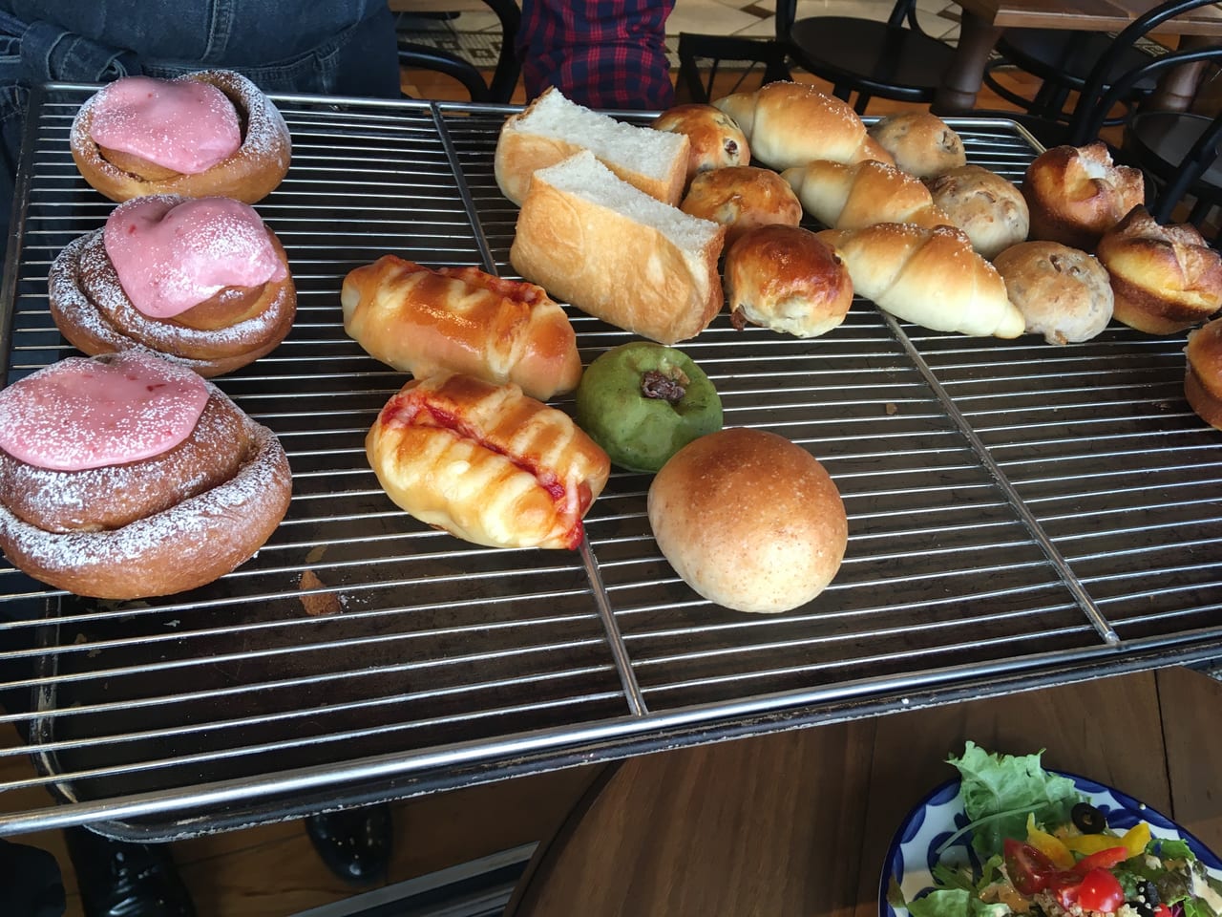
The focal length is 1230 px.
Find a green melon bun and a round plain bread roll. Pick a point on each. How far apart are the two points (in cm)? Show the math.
Green melon bun: pixel (645, 404), depth ≈ 45.1 cm
Round plain bread roll: pixel (749, 520), depth ≈ 41.3 cm
Gap in the image plane ≈ 5.3 cm
Depth gap = 45.1 - 41.3 = 3.8 cm
Straight-line distance = √(gap in the image plane² + depth gap²) = √(5.3² + 3.8²) = 6.5 cm
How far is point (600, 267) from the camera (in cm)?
51.0
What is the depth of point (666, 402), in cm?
45.5
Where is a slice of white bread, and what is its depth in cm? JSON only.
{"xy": [618, 251], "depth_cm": 50.4}
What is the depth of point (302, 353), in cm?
48.0
